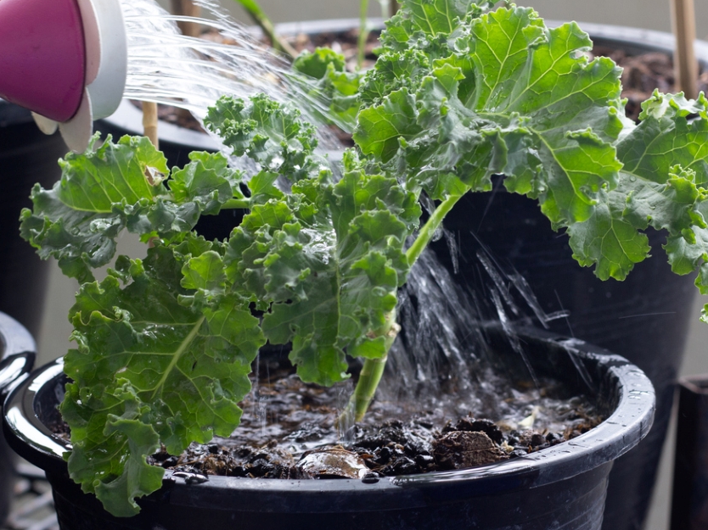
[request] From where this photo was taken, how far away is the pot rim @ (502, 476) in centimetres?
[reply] 68.0 centimeters or so.
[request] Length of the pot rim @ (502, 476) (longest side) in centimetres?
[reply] My estimate is 28.4 centimeters.
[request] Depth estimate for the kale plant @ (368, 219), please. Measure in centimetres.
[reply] It's roughly 66.4 centimeters from the lens.
